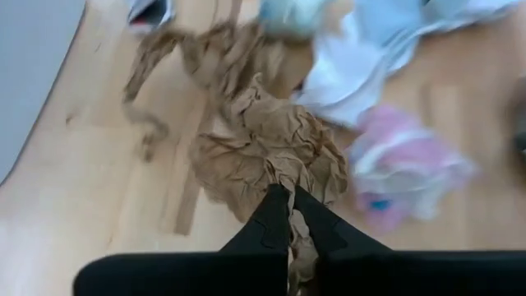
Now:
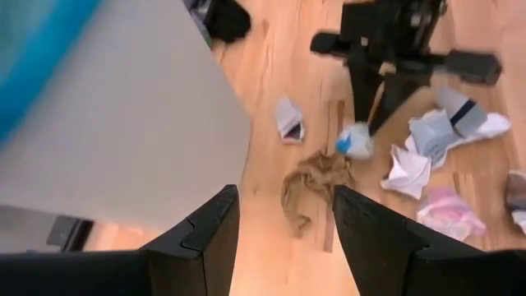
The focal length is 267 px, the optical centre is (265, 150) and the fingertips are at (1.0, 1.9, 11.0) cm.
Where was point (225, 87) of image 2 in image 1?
out of view
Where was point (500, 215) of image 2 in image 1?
[500, 156]
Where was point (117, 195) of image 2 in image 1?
out of view
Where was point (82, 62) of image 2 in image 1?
out of view
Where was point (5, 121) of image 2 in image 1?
out of view
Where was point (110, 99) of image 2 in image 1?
out of view
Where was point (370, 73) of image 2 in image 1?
out of view
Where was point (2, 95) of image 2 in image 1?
out of view
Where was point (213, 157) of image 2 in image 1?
out of view
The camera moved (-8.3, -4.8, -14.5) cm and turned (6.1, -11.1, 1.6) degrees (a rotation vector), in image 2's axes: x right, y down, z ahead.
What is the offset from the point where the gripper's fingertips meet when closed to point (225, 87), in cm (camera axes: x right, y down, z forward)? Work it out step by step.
In image 1: out of view, so can't triangulate
Estimated depth ≈ 31.4 cm
Right of the camera = (x - centre x) * depth / focal length = (225 - 265) * 31.4 / 267 = -4.7 cm
Down from the camera = (y - centre y) * depth / focal length = (87 - 150) * 31.4 / 267 = -7.4 cm
Offset = (right, down, depth) - fingertips = (-4.7, -7.4, 31.4) - (1.0, 1.9, 11.0) = (-5.7, -9.3, 20.4) cm
Between the fingers? no
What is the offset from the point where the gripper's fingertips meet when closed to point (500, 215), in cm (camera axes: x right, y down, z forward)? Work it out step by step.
In image 1: (500, 156)
Lens distortion: small
With the camera's turn undone = (500, 156) rotated by (-6.1, 11.1, -1.6) degrees = (616, 180)
Parallax in x = 616 - 500 = 116 px
Pixels from centre = 616 - 265 = 351 px
Depth = (focal length * move right - pixels from centre * move ahead) / parallax = (267 * (-8.3) - 351 * (-14.5)) / 116 = (-2216.1 - (-5089.5)) / 116 = 2873.4 / 116 = 24.8 cm
Right of the camera ≈ 22.1 cm
Down from the camera ≈ 6.0 cm
Offset = (right, down, depth) - fingertips = (22.1, 6.0, 24.8) - (1.0, 1.9, 11.0) = (21.1, 4.1, 13.8) cm
Between the fingers? no
